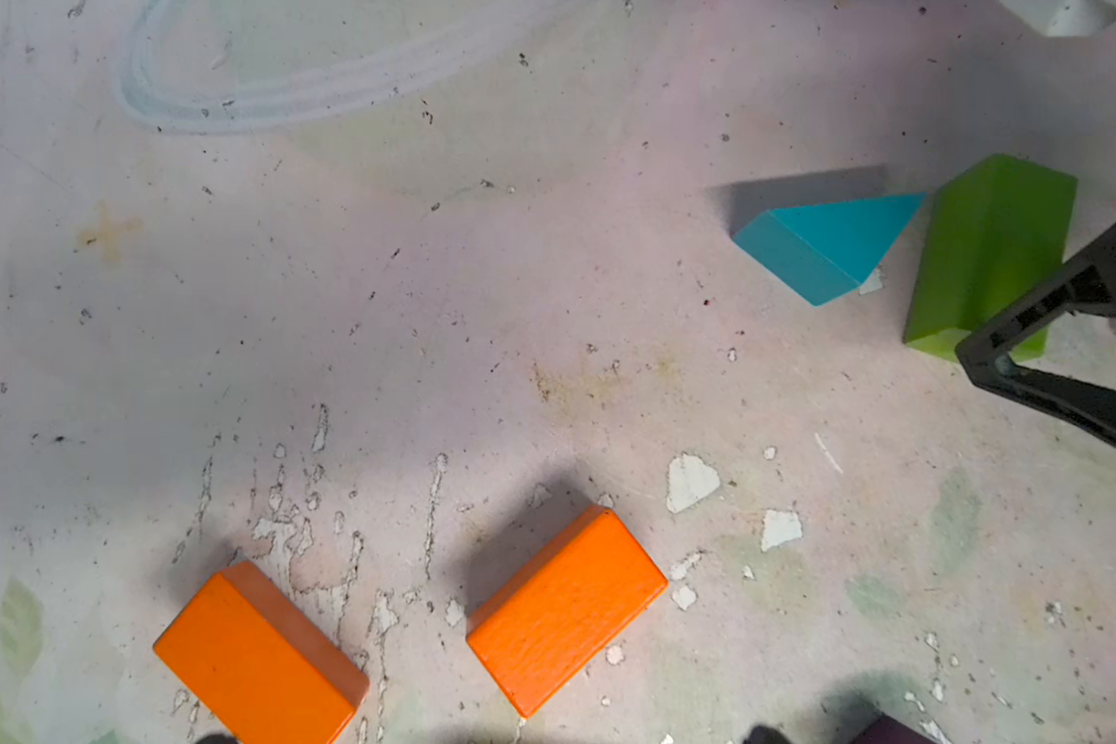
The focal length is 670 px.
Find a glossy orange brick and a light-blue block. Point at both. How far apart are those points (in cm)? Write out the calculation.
Glossy orange brick: at (246, 652), depth ≈ 20.3 cm
Light-blue block: at (822, 246), depth ≈ 22.1 cm
Gap in the image plane ≈ 21.8 cm
Depth gap = 22.1 - 20.3 = 1.8 cm
Straight-line distance = sqrt(gap in the image plane^2 + depth gap^2) = sqrt(21.8^2 + 1.8^2) = 21.9 cm
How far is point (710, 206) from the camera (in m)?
0.251
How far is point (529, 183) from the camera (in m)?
0.251
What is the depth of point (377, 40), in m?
0.259
